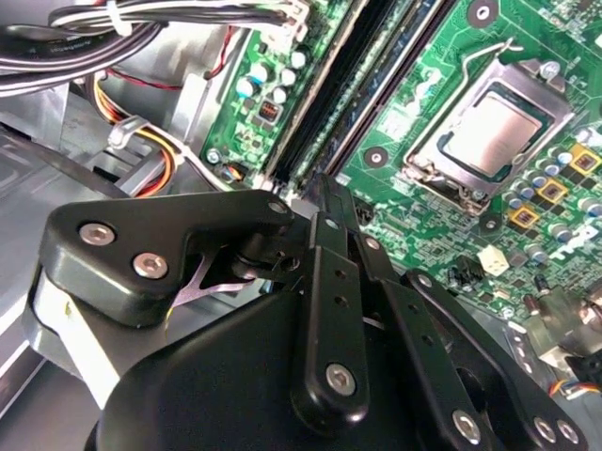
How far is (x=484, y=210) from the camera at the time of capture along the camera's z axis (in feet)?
0.653

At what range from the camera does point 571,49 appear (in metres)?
0.153

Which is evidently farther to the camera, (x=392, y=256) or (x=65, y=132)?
(x=392, y=256)

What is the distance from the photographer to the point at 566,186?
18.4cm

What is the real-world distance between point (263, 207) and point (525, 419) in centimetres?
8.6

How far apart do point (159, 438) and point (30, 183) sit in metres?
0.128

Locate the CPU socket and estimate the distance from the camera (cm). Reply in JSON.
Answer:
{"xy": [494, 132], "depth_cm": 17.0}

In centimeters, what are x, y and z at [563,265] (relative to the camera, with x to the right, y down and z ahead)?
(15.3, 2.5, 21.3)

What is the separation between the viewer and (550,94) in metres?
0.159

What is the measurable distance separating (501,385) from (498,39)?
13.7 centimetres

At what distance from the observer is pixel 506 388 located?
0.293 feet

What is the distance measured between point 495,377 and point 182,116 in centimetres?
17.8

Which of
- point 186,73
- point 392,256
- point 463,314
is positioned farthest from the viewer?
point 392,256

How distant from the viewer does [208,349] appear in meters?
0.067

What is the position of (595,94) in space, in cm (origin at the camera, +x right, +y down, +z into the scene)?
(13.0, -5.6, 16.1)

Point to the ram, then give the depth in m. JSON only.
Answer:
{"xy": [353, 89], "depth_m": 0.170}

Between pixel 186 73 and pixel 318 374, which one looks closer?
pixel 318 374

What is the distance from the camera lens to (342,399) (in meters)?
0.061

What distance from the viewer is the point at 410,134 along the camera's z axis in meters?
0.182
